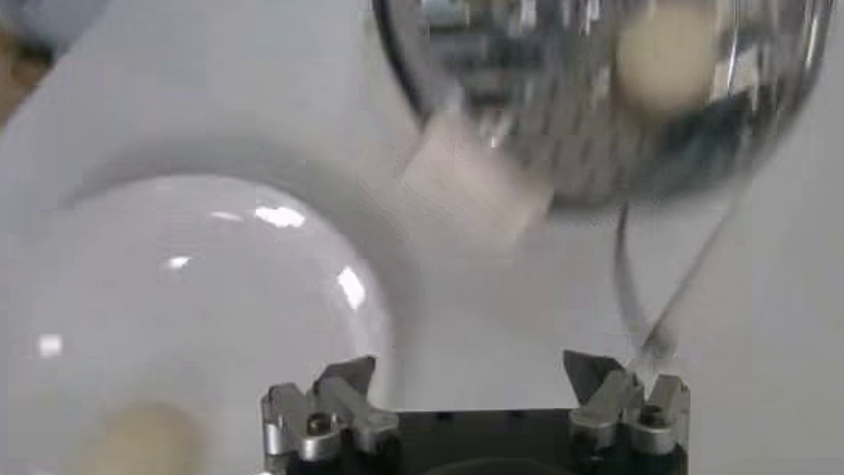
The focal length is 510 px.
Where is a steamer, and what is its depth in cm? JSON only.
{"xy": [767, 103], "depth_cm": 33.9}
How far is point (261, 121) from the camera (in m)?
0.444
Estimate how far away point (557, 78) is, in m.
0.360
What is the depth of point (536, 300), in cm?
52.7
